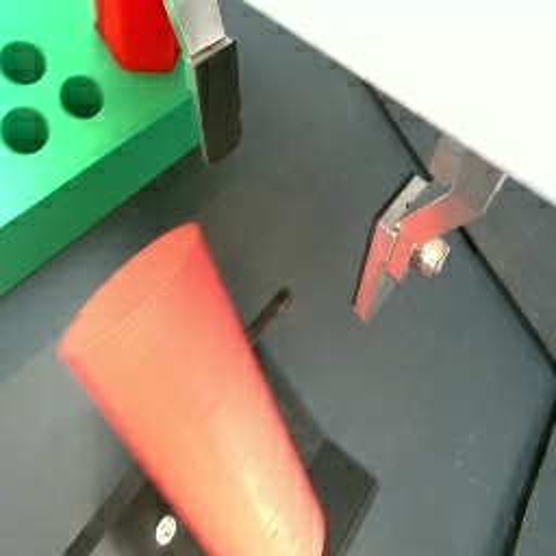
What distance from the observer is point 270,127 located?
0.282 m

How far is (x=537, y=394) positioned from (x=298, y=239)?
0.809 ft

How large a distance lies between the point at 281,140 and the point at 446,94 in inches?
9.08

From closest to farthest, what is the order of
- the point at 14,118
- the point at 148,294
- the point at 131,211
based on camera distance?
the point at 148,294
the point at 14,118
the point at 131,211

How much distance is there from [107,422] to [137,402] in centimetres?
10.8

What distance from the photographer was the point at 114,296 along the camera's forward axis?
0.371 ft

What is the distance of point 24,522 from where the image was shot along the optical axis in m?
0.175

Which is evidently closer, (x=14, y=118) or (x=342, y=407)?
(x=14, y=118)

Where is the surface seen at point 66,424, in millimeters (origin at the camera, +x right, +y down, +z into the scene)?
(-116, 62, 190)

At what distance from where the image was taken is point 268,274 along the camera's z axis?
9.86 inches

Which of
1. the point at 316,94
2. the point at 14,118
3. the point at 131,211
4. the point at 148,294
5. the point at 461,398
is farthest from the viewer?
the point at 316,94

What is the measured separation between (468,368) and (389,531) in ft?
0.413

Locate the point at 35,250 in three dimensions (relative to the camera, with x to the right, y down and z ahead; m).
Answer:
(-0.133, -0.011, 0.189)

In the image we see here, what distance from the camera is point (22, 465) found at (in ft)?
0.589

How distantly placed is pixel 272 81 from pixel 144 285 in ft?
0.756

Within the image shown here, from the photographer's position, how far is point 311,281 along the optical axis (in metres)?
0.260

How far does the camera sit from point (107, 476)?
0.190m

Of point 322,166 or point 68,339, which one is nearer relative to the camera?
point 68,339

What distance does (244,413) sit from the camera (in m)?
0.133

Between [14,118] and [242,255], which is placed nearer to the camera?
[14,118]

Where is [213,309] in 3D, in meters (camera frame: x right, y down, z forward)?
(-0.021, 0.008, 0.121)

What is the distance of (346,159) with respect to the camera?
0.985 ft

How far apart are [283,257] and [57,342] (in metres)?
0.153
